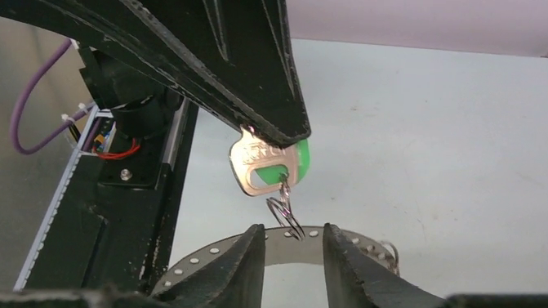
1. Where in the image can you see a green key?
<266, 172>
